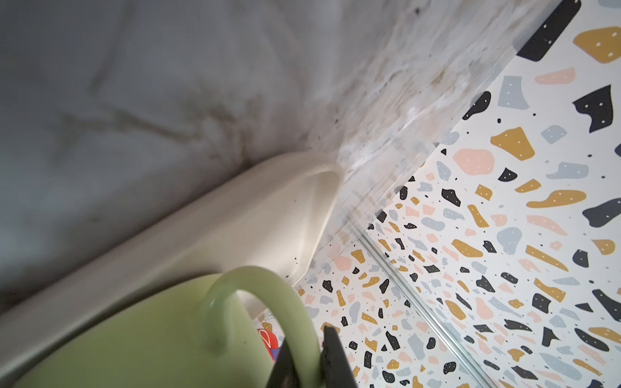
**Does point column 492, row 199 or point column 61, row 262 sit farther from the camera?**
point column 492, row 199

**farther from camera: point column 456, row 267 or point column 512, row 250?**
point column 456, row 267

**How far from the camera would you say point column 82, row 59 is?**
3.4 centimetres

